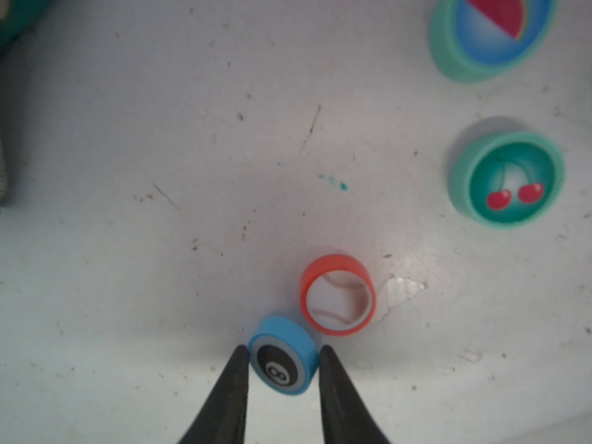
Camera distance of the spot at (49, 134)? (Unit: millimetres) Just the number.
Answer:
83
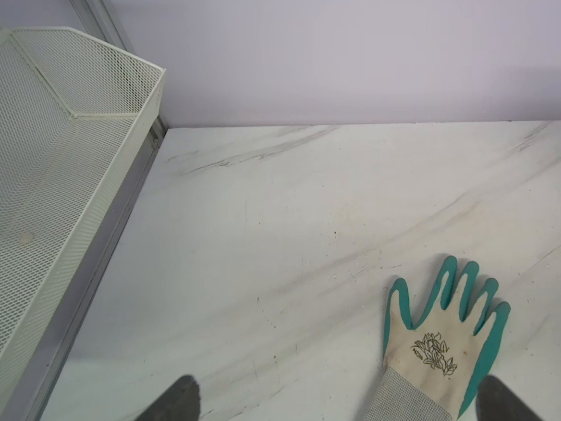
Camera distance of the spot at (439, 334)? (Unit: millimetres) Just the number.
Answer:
327
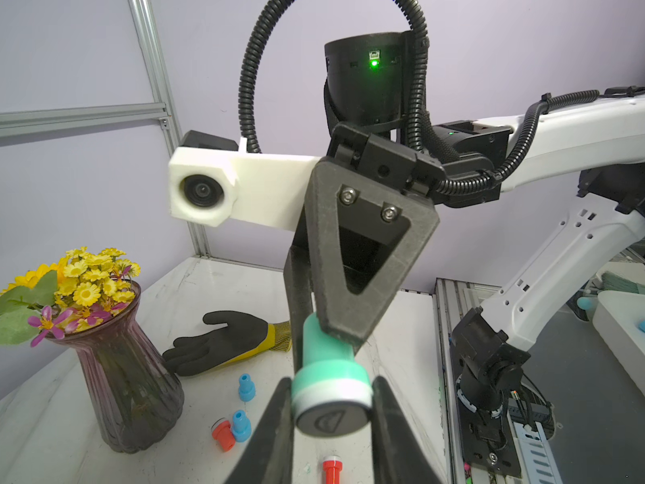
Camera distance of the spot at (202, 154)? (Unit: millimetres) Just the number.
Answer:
146
